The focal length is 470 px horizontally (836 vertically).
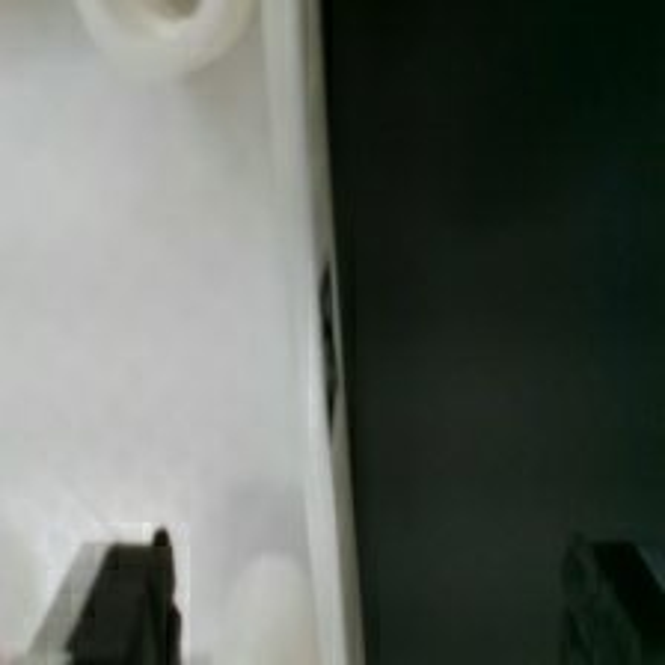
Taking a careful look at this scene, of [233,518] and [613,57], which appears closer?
[613,57]

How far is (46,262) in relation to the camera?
0.124m

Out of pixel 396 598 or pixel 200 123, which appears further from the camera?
pixel 396 598

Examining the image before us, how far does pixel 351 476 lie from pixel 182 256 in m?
0.059

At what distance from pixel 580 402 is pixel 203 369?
10.3 cm

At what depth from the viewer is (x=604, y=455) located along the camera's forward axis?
0.132m

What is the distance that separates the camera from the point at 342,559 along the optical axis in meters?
0.142

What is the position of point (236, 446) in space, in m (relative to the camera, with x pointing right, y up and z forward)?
(-0.029, -0.019, 0.133)

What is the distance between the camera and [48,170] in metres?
0.119

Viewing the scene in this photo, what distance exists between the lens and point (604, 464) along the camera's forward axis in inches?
5.20

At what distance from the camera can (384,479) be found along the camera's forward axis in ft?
0.452

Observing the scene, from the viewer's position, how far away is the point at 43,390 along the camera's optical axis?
0.433 ft

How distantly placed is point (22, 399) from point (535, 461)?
0.478ft

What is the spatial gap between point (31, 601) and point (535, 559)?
0.515ft

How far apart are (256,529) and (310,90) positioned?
0.238 feet

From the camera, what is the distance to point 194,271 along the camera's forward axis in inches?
4.83

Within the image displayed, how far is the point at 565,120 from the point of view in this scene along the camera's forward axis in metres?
0.113

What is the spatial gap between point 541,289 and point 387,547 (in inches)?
2.41

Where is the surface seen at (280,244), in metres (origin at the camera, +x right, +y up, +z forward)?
(-0.015, 0.012, 0.120)

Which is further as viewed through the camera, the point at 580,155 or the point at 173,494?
the point at 173,494

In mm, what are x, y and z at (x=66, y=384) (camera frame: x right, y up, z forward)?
(-75, -9, 131)
